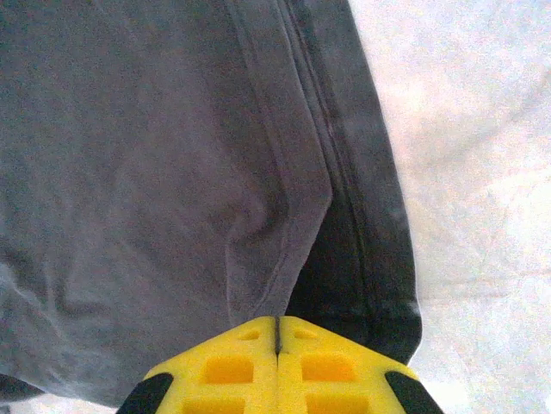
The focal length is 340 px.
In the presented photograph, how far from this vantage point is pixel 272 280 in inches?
6.08

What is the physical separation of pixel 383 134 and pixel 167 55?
114 mm

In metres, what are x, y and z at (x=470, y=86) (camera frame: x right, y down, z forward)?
(0.070, -0.043, 0.118)

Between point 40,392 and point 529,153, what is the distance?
0.344m

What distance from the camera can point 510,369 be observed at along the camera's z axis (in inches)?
4.99

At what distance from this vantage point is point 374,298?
5.58 inches

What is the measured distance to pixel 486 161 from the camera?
0.392 feet

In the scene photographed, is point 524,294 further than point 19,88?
No

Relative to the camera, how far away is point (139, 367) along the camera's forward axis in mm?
205

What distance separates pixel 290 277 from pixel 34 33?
0.217 m

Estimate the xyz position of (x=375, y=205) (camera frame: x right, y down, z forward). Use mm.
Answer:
(43, -1, 138)

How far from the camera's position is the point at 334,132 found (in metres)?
0.140

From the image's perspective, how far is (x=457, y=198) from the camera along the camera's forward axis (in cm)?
12.5

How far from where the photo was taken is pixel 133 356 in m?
0.205

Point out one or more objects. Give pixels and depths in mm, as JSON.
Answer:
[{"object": "black t-shirt", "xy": [129, 172], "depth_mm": 191}]

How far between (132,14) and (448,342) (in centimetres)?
21.6

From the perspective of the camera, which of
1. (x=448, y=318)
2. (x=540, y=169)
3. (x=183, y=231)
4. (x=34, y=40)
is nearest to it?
(x=540, y=169)

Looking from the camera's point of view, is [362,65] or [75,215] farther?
[75,215]
